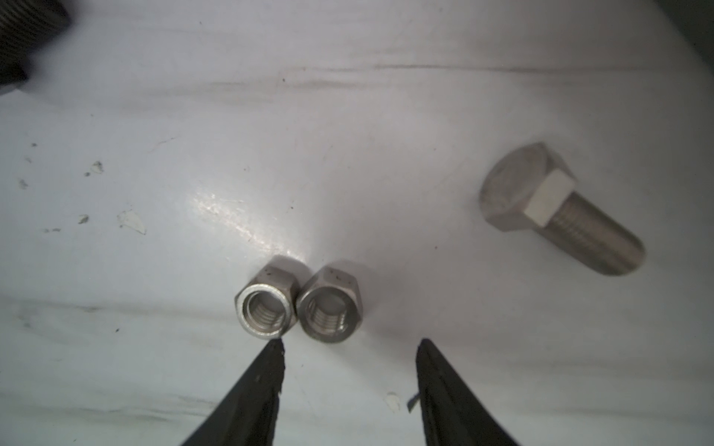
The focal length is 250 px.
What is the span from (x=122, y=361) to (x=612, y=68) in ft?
0.76

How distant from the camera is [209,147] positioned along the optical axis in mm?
96

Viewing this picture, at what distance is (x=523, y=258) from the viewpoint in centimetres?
9.6

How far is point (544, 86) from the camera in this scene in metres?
0.08

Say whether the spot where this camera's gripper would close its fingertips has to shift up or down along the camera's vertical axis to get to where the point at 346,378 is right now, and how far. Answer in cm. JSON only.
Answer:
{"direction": "down", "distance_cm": 1.9}

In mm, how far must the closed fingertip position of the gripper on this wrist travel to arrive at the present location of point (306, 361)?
31

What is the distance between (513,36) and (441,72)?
0.02 meters

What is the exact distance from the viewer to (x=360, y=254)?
101 millimetres

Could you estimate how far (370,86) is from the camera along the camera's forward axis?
0.287ft

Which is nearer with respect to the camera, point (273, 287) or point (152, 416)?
point (273, 287)

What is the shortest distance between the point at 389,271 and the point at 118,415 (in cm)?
16.1

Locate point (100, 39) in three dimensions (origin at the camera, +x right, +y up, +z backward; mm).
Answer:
(-91, 61, -91)

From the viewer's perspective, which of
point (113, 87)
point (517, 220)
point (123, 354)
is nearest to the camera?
point (517, 220)

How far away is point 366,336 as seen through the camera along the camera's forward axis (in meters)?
0.11

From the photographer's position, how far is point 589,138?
0.09m

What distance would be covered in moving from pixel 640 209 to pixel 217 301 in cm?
16.8

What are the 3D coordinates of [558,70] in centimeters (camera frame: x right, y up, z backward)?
(6.9, 4.5, -8.2)

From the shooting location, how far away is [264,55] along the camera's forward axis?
8.8 centimetres

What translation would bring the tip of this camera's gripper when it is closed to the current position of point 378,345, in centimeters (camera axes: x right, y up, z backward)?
(1.2, -0.2, -1.5)

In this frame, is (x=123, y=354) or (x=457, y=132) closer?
(x=457, y=132)

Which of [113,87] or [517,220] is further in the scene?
[113,87]

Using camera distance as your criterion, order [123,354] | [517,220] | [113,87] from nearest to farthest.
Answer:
[517,220] → [113,87] → [123,354]

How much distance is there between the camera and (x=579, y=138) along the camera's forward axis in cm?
8.6

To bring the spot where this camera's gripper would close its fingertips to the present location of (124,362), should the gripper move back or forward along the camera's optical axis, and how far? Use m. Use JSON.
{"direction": "forward", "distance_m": 0.028}

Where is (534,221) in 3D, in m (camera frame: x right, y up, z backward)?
(0.052, -0.001, -0.070)

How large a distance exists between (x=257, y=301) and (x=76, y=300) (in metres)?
0.09

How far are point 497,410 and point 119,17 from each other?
0.21 m
